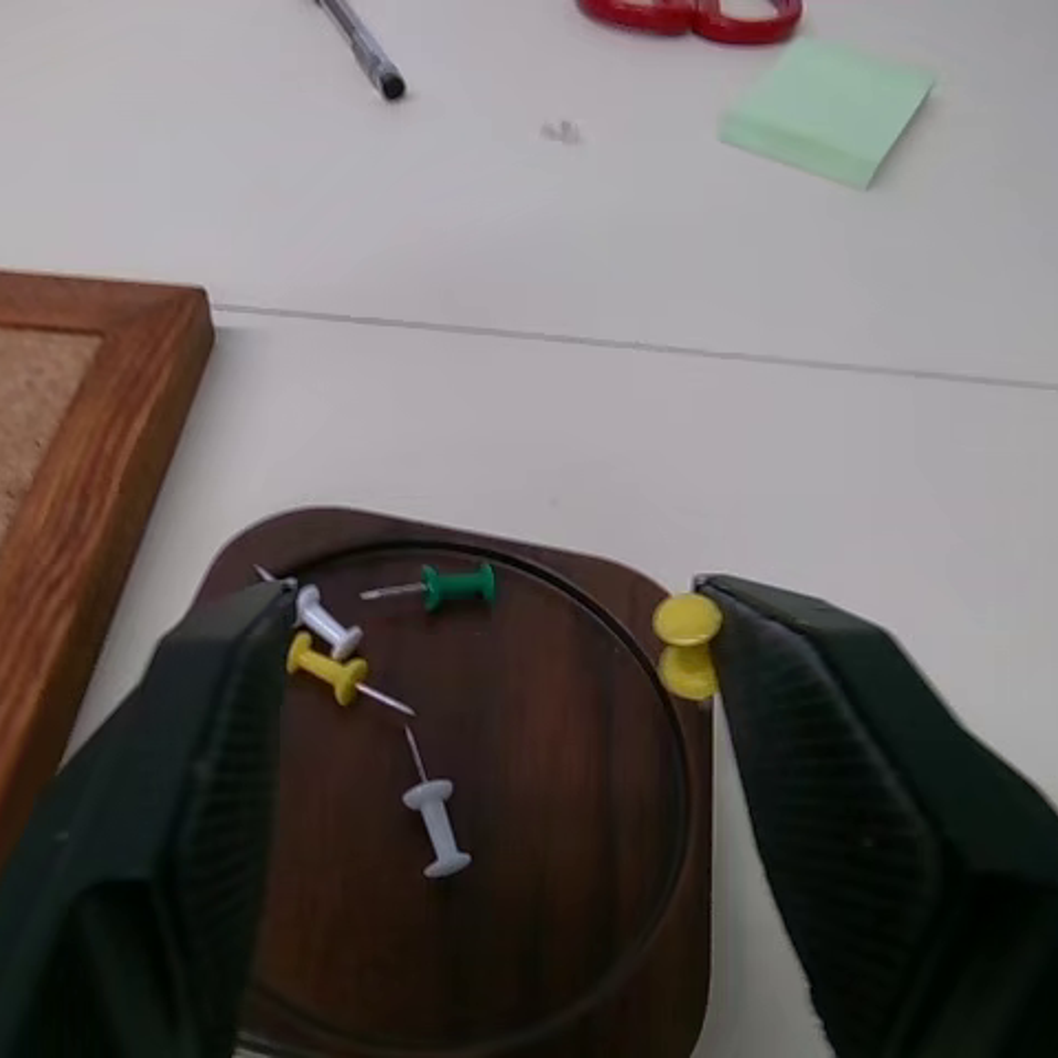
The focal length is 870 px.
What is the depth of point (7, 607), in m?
0.145
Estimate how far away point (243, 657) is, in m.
0.078
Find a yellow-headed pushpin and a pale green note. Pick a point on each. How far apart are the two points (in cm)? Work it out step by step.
Yellow-headed pushpin: pixel (344, 677), depth ≈ 14.3 cm
Pale green note: pixel (829, 111), depth ≈ 28.8 cm
Gap across the image ≈ 22.4 cm
Depth gap = 28.8 - 14.3 = 14.5 cm
Total distance = √(gap across the image² + depth gap²) = √(22.4² + 14.5²) = 26.7 cm
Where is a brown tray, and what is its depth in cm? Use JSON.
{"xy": [565, 946], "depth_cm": 12.3}
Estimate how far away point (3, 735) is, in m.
0.131
